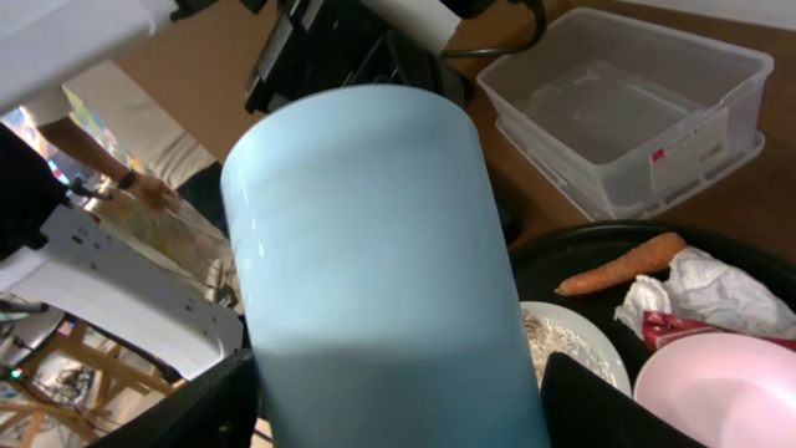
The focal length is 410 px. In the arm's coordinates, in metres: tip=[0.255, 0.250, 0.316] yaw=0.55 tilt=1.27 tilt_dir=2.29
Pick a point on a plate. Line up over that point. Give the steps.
Plate: at (556, 312)
Going straight down, the gripper lands at: (393, 371)
Offset right in the image ≈ 0.017 m
Offset up in the image ≈ 0.188 m
Image right, in the arm's axes = (cos(yaw), sin(yaw)) = (cos(0.55), sin(0.55)) = (0.853, 0.523)
Image up, in the arm's axes = (-sin(yaw), cos(yaw)) = (-0.523, 0.853)
Move = offset right × image right + offset up × image up = 0.017 × (0.853, 0.523) + 0.188 × (-0.523, 0.853) = (-0.084, 0.169) m
New position = tip + move = (0.255, 0.250) + (-0.084, 0.169) = (0.171, 0.419) m
Length of the move = √((-0.084)² + 0.169²) = 0.189 m
Lined up before moving (within 0.02 m)? 0.189 ≥ 0.02, so no
